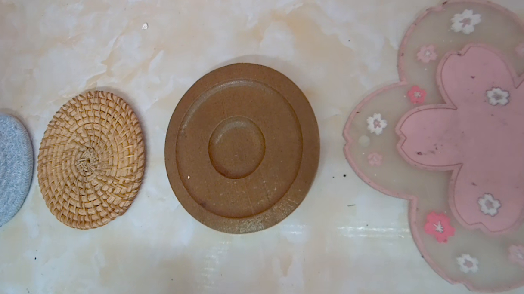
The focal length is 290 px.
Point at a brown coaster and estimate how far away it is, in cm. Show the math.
Pixel: (243, 130)
Opposite edges: (242, 63), (242, 233)
Size in the image = 233 - 63 = 170 px
True size ≈ 10.8 cm
Distance = focal length × true size / size in the image = 290 × 10.8 / 170 = 18.4 cm
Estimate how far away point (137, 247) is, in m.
0.220
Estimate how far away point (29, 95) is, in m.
0.278
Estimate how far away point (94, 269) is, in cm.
22.9
